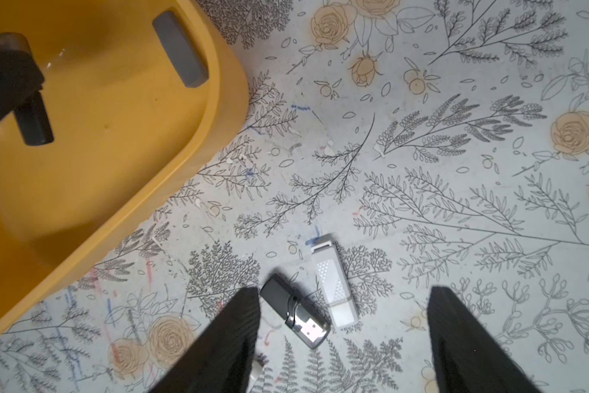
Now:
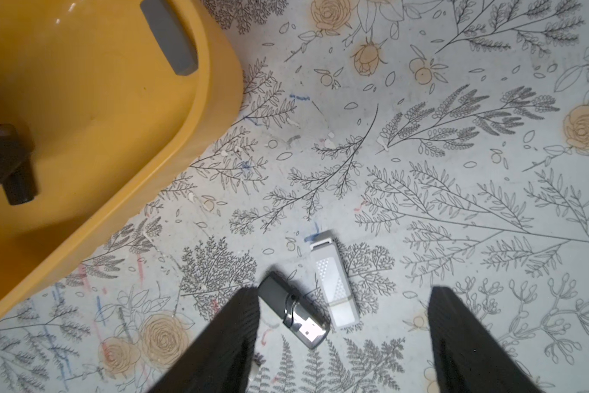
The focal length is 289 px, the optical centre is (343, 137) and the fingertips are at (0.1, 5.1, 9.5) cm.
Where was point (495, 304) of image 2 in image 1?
[489, 304]
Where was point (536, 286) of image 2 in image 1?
[528, 286]
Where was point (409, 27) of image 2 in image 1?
[403, 40]
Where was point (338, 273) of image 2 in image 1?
[337, 275]
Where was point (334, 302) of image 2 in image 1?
[334, 303]
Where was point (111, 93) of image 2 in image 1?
[124, 104]
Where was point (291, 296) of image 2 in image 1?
[293, 297]
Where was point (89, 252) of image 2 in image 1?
[101, 256]
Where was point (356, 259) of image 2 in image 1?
[355, 262]
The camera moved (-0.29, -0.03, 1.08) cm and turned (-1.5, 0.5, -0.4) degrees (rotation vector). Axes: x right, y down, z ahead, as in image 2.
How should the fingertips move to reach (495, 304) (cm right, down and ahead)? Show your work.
Same point in image 1: (489, 304)
Lens distortion: small
Without the rotation = (489, 304) rotated by (1.5, -0.5, 0.4) degrees = (483, 294)
Shift in x = 483 - 495 = -12 px
Pixels from centre = 483 - 343 = 140 px
Depth = (focal length * move right - pixels from centre * move ahead) / shift = (289 * (-0.29) - 140 * 1.08) / (-12) = (-83.81 - 151.2) / (-12) = -235.01 / (-12) = 19.6 cm
Right of the camera ~ 10.3 cm
Down from the camera ~ 10.6 cm
From the fingertips = (right, down, depth) - fingertips = (10.3, 10.6, 19.6) - (0.1, 5.1, 9.5) = (10.2, 5.5, 10.1) cm
Is that point where the fingertips would close? no
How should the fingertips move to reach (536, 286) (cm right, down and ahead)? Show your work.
Same point in image 1: (528, 286)
Lens distortion: small
Without the rotation = (528, 286) rotated by (1.5, -0.5, 0.4) degrees = (521, 277)
Shift in x = 521 - 536 = -15 px
Pixels from centre = 521 - 343 = 178 px
Depth = (focal length * move right - pixels from centre * move ahead) / shift = (289 * (-0.29) - 178 * 1.08) / (-15) = (-83.81 - 192.24) / (-15) = -276.05 / (-15) = 18.4 cm
Right of the camera ~ 12.3 cm
Down from the camera ~ 8.8 cm
From the fingertips = (right, down, depth) - fingertips = (12.3, 8.8, 18.4) - (0.1, 5.1, 9.5) = (12.2, 3.7, 8.9) cm
Is that point where the fingertips would close? no
